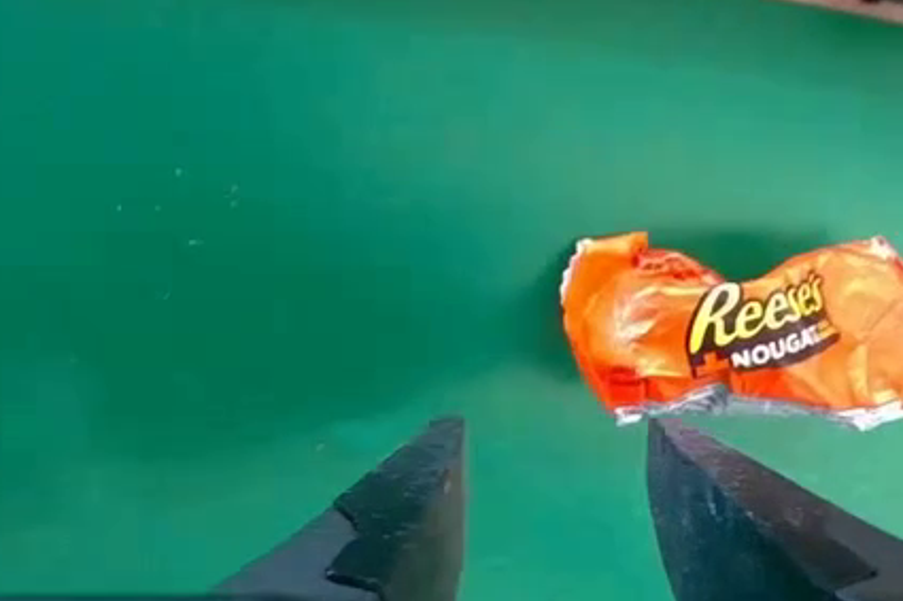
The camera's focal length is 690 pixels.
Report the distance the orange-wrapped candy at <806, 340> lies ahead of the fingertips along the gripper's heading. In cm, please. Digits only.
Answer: 1.6
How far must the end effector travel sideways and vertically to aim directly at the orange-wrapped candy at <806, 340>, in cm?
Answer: right by 4.1, up by 1.4
